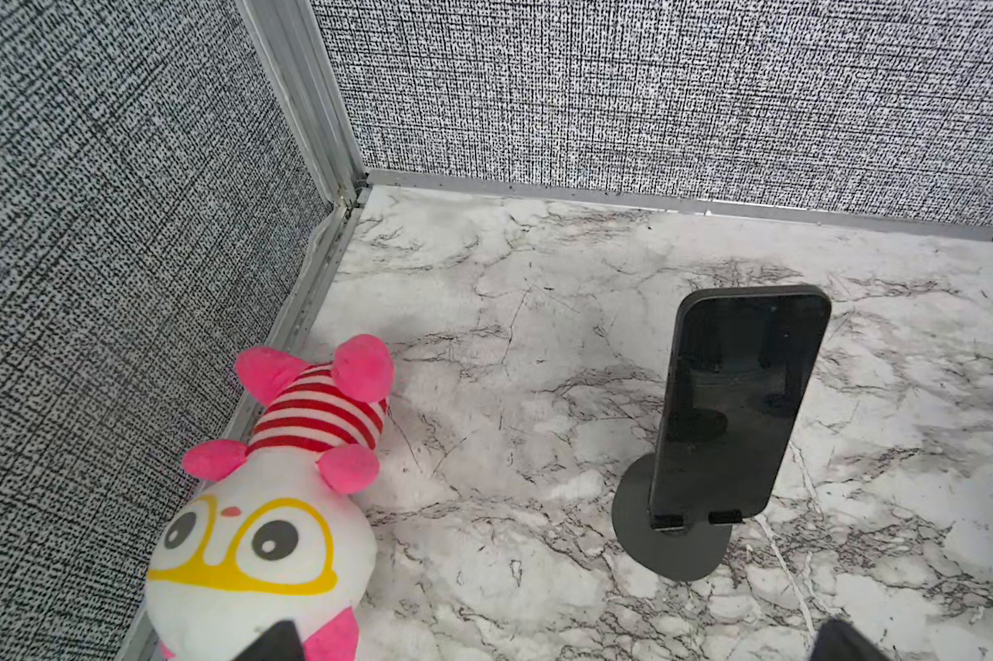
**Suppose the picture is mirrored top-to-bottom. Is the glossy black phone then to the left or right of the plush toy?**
right

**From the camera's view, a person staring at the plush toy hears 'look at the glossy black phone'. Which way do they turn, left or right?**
right

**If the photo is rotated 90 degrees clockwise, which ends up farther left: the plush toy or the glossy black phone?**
the plush toy

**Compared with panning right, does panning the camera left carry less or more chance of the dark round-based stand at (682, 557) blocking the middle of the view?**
less

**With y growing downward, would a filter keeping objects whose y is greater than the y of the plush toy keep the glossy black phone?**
no

